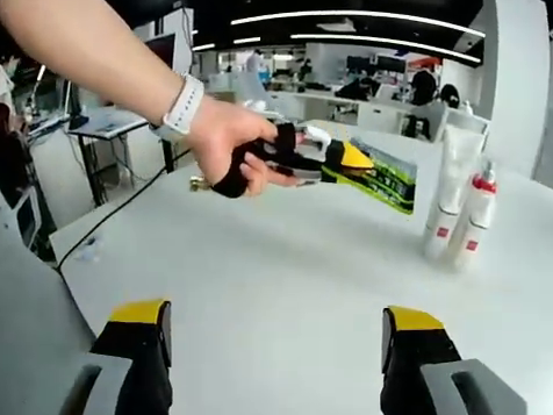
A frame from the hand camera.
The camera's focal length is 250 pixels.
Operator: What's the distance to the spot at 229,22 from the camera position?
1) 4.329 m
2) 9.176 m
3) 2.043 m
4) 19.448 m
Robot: 1) 4.329 m
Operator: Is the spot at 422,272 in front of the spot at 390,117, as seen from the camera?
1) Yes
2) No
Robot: 1) Yes
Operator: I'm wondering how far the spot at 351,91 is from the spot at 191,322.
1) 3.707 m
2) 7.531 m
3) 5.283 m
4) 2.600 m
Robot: 4) 2.600 m
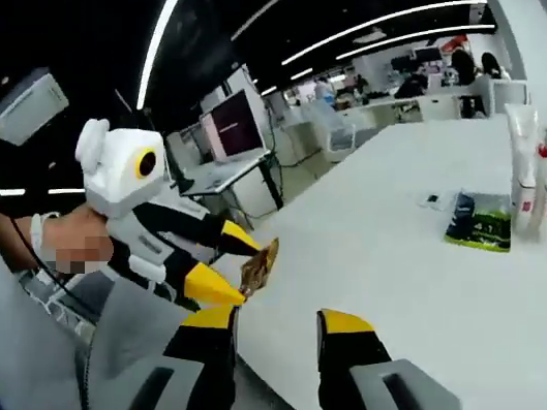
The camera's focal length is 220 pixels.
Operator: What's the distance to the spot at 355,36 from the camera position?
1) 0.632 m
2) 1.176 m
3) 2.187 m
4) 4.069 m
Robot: 4) 4.069 m
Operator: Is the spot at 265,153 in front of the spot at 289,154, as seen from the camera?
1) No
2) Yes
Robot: 2) Yes
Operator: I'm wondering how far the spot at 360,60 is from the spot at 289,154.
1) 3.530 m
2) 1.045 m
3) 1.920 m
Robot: 1) 3.530 m
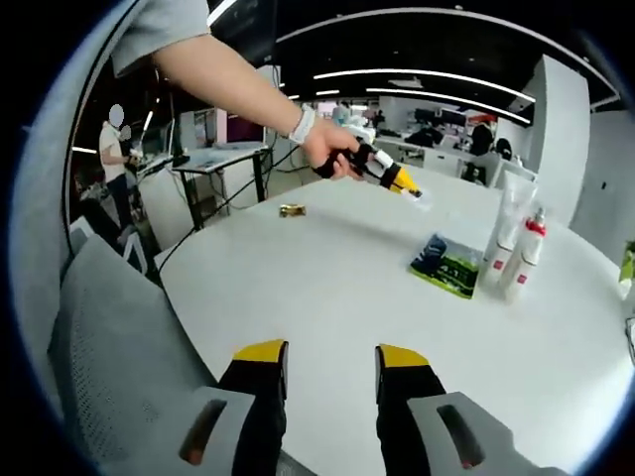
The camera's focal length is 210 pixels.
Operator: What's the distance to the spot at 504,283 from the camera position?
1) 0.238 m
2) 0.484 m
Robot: 1) 0.238 m
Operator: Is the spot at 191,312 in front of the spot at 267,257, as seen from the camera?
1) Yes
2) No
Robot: 1) Yes
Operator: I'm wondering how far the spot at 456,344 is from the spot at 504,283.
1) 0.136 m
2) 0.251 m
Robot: 1) 0.136 m
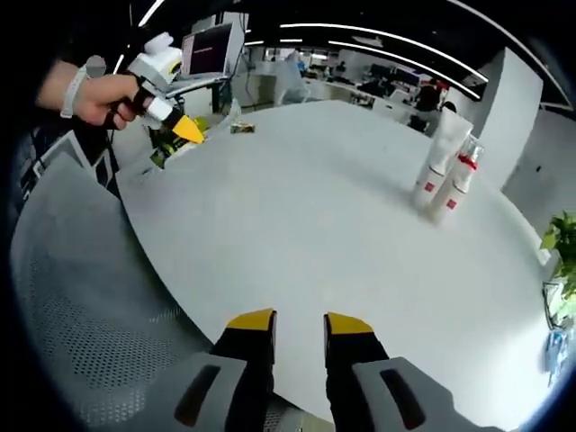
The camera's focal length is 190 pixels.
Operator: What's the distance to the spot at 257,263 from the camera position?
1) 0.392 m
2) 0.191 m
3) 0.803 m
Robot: 2) 0.191 m
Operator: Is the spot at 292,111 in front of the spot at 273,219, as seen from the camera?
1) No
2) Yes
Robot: 1) No
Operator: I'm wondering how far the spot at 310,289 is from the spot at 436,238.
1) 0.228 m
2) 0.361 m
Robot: 1) 0.228 m
